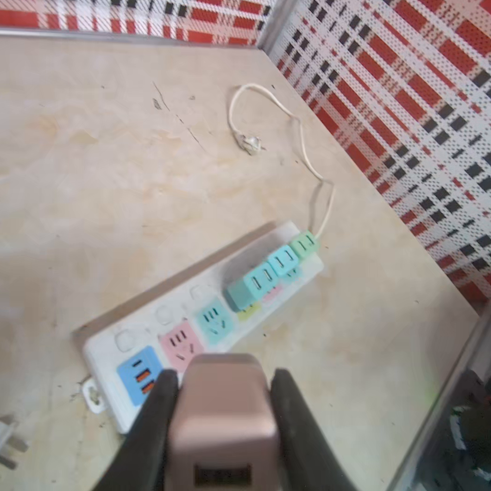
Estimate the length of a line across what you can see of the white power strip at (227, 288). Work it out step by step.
True span ≈ 29.9 cm
Endpoints: (99, 392), (299, 230)
Apparent span = √((299 − 99)² + (392 − 230)²) = 257 px
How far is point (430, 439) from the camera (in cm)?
38.1
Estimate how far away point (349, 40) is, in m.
0.69
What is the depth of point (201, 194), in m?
0.45
